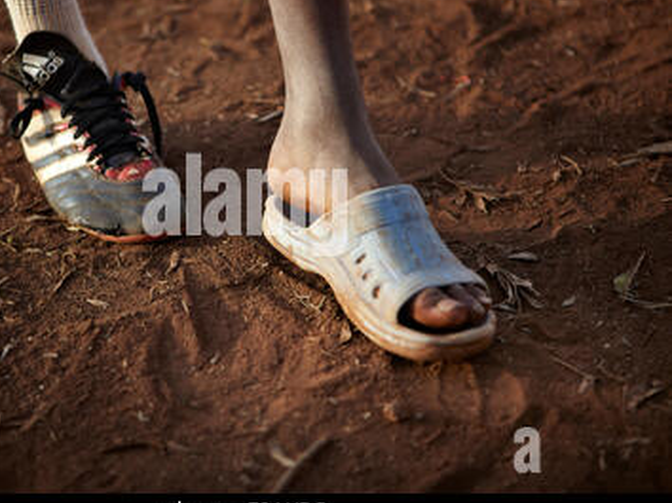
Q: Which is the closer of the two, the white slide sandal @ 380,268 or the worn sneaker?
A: the white slide sandal
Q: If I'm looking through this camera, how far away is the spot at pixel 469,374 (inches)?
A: 29.5 inches
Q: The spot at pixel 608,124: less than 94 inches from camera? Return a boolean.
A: true
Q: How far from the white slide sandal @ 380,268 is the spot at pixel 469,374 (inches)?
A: 4.0 inches
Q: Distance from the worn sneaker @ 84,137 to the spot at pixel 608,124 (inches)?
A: 20.0 inches
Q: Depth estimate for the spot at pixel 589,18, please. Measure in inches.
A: 46.0 inches
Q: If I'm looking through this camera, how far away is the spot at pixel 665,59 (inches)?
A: 42.3 inches
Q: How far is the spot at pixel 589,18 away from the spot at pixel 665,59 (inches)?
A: 4.9 inches
